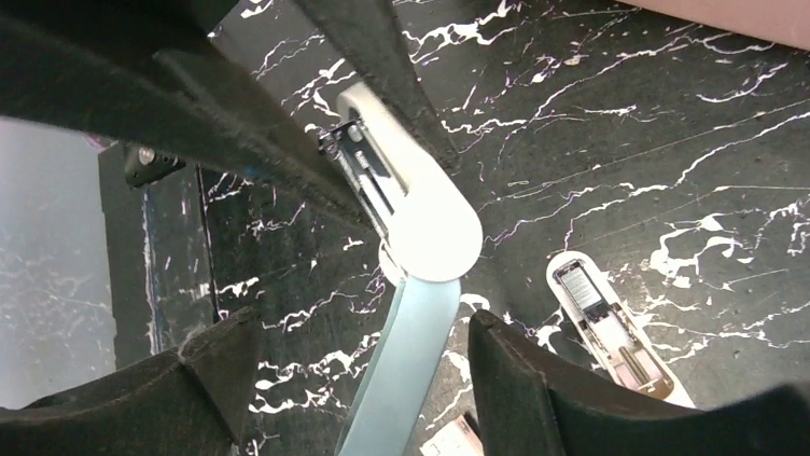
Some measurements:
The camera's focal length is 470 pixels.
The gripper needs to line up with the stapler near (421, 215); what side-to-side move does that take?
right by 0.018 meters
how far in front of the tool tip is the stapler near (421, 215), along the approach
around 0.009 meters
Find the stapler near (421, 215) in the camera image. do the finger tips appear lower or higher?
lower
